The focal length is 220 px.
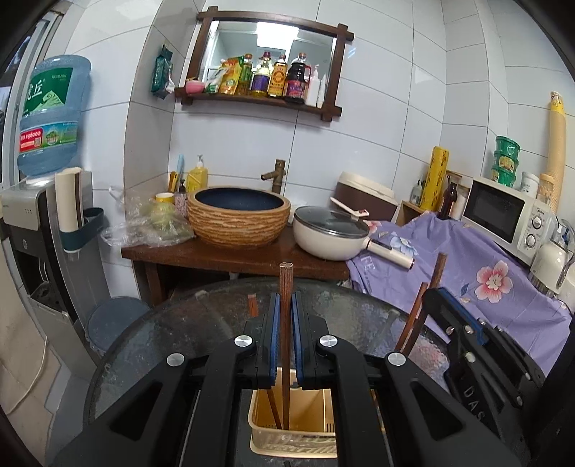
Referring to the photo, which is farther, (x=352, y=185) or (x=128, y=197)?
(x=352, y=185)

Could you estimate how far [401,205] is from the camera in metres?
1.163

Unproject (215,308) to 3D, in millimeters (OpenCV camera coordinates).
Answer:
(-163, 151, 466)

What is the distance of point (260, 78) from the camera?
2.406 feet

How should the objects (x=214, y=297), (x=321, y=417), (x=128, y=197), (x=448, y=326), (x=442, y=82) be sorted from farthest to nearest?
(x=442, y=82) → (x=128, y=197) → (x=214, y=297) → (x=321, y=417) → (x=448, y=326)

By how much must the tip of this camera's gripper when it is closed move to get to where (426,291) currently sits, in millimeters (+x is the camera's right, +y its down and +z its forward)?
(102, 1, 5)

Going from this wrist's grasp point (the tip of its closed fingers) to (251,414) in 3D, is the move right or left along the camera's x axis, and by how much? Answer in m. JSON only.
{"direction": "left", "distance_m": 0.030}

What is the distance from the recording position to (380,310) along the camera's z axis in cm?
54.7

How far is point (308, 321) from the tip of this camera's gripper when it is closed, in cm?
4.0

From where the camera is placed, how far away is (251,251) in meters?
0.728

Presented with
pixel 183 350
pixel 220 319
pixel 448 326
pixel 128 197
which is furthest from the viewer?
pixel 128 197

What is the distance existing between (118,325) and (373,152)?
1.376 meters

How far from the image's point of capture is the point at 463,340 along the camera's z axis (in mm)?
78

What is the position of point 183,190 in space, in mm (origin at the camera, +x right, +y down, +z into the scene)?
(-452, -223, 870)

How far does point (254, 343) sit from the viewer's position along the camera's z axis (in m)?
0.078

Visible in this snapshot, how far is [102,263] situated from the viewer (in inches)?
25.95

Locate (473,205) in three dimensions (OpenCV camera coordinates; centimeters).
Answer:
(85.2, -16.7, 73.0)

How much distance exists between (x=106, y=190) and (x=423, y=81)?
5.365 ft

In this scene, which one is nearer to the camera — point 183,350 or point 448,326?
point 448,326

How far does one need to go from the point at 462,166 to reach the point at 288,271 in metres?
1.269

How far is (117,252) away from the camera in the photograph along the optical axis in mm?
650

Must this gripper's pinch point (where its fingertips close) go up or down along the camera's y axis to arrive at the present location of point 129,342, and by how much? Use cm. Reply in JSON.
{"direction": "down", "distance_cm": 15.9}

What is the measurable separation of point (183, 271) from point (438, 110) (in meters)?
1.646

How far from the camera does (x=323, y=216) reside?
2.612 ft

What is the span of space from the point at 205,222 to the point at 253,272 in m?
0.215

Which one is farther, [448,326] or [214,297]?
[214,297]

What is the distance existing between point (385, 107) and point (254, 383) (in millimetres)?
1255
